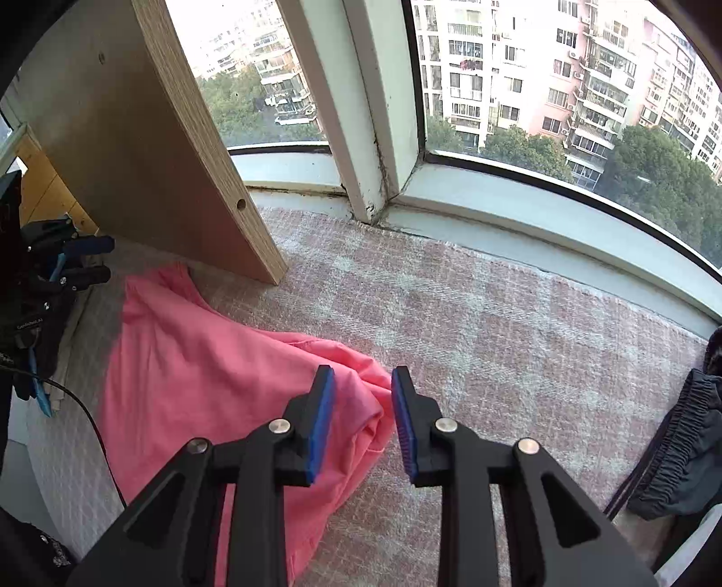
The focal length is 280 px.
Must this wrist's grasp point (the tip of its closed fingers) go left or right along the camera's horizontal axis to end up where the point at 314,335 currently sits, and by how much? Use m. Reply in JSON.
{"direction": "left", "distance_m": 0.029}

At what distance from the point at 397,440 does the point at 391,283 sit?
0.298ft

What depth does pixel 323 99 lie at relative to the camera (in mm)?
112

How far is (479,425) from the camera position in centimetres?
12.5

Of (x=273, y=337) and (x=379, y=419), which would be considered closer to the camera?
(x=379, y=419)

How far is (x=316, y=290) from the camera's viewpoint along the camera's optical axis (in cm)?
17.7

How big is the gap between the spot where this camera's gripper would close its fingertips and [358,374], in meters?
0.013

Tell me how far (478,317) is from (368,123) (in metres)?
0.131

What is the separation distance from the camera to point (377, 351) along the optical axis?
0.153 metres

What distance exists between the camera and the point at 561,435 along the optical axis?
0.110m

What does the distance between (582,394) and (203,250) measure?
28.2 centimetres

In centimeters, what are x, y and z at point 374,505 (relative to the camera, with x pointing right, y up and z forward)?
(0.8, -10.6, 11.9)

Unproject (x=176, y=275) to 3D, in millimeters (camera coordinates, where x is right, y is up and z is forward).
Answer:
(-170, 28, 214)

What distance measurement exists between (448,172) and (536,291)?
0.104m

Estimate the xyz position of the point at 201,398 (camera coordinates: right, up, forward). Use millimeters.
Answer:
(-110, -64, 161)

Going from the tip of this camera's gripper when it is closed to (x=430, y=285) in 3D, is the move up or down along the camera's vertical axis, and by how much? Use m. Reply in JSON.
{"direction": "up", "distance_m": 0.049}

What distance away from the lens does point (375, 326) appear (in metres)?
0.159

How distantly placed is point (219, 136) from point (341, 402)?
0.488 ft

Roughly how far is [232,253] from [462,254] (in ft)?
0.504

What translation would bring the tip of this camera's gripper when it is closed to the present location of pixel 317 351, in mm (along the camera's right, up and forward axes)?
(-25, 10, 26)

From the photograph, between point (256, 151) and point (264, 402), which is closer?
point (264, 402)

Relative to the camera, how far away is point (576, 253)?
5.75 inches

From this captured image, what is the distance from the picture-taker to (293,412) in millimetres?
88

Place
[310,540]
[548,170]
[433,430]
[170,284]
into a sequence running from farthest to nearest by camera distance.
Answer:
[170,284] > [548,170] > [310,540] > [433,430]

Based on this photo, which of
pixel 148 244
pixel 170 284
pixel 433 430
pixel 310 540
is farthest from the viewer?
pixel 148 244

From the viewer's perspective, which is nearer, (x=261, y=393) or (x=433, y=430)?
(x=433, y=430)

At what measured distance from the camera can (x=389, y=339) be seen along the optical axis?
0.154m
